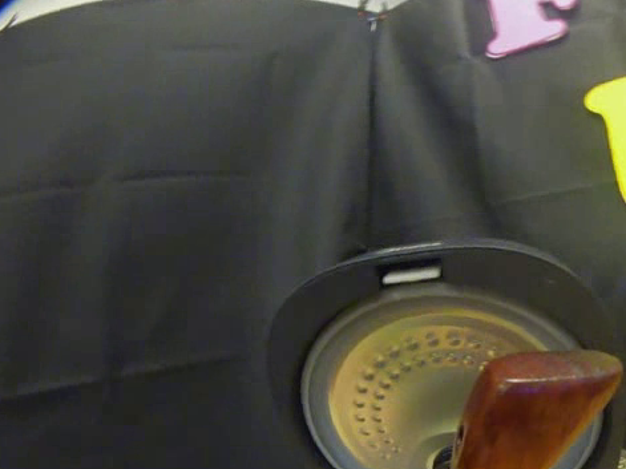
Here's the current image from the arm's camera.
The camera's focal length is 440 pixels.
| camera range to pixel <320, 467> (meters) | 0.26 |
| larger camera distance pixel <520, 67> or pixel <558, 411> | pixel <520, 67> |
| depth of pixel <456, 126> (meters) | 0.82 |
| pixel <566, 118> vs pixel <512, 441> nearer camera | pixel <512, 441> |
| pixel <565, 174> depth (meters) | 0.60 |
